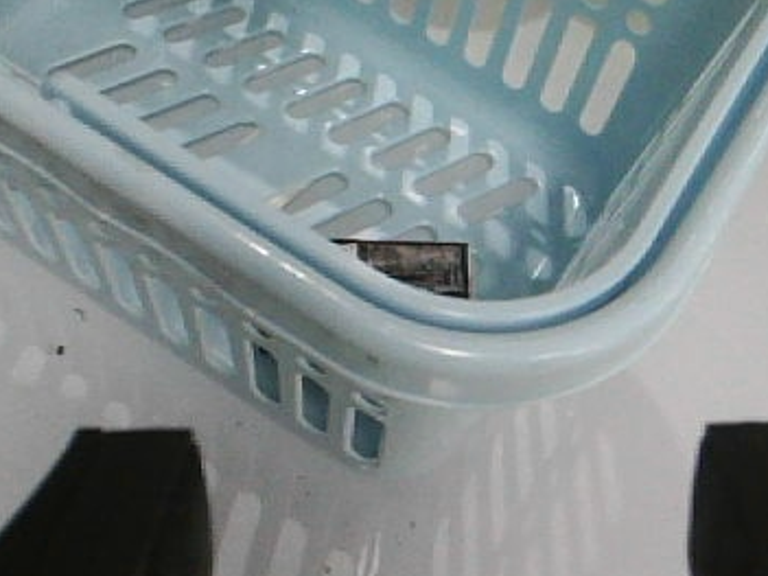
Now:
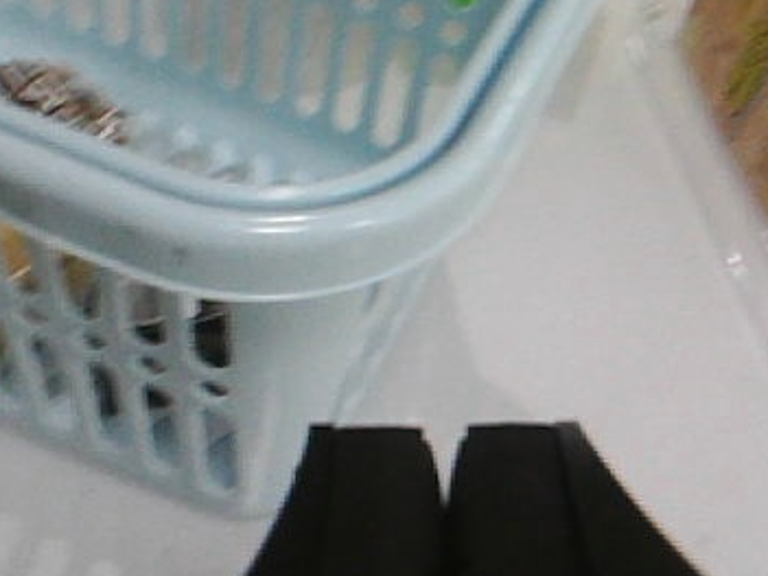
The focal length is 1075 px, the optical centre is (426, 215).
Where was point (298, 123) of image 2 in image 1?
[463, 71]
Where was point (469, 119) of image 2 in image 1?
[675, 237]
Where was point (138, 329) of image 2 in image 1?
hidden
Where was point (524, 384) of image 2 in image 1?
[654, 380]
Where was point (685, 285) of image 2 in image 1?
out of view
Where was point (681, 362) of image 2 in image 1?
out of view
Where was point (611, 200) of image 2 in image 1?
out of view
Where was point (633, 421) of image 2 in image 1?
hidden
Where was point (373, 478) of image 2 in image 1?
on the gripper
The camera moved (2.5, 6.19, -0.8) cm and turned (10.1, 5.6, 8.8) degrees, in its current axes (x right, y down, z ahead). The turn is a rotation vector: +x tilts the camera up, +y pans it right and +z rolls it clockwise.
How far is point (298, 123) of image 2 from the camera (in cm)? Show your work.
Same point in image 1: (463, 71)
Lens distortion: small
Corrected for the turn = (463, 71) rotated by (-10.1, -5.6, -8.8) degrees = (350, 265)
Disparity in y = 265 - 123 = 142 px
Pixels from centre = 265 - 215 = 50 px
Depth = (focal length * move down - pixels from centre * move ahead) / disparity = (1075 * 6.19 - 50 * (-0.8)) / 142 = (6654.25 - (-40)) / 142 = 6694.25 / 142 = 47.1 cm
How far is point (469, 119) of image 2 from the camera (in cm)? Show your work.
Same point in image 1: (675, 237)
Lens distortion: small
Corrected for the turn = (675, 237) rotated by (-10.1, -5.6, -8.8) degrees = (585, 396)
Disparity in y = 396 - 119 = 277 px
Pixels from centre = 396 - 215 = 181 px
Depth = (focal length * move down - pixels from centre * move ahead) / disparity = (1075 * 6.19 - 181 * (-0.8)) / 277 = (6654.25 - (-144.8)) / 277 = 6799.05 / 277 = 24.5 cm
